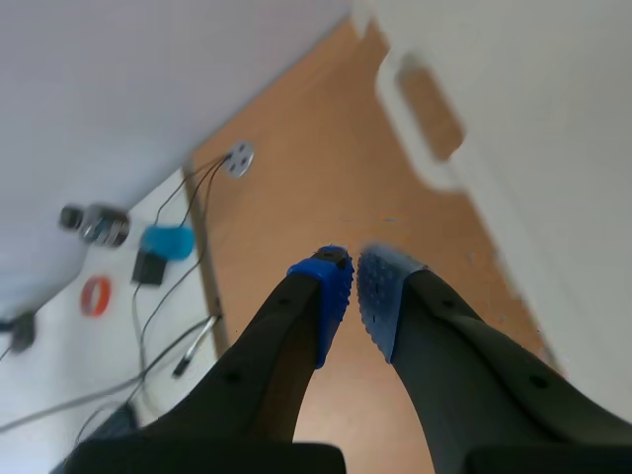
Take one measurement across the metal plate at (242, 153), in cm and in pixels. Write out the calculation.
Actual size ~ 6.9 cm
Edges: (232, 175), (246, 141)
Size in pixels = sqrt((246 - 232)**2 + (175 - 141)**2) = 37 px
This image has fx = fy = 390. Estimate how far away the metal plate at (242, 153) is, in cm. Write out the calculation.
Distance from the camera = focal length * actual size / size in pixels = 390 * 6.9 / 37 = 72.7 cm
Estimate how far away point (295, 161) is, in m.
0.658
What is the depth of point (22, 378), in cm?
101.8
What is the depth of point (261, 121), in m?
0.724
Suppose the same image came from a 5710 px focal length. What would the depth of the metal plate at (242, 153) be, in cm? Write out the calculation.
Distance from the camera = focal length * actual size / size in pixels = 5710 * 6.9 / 37 = 1064.8 cm
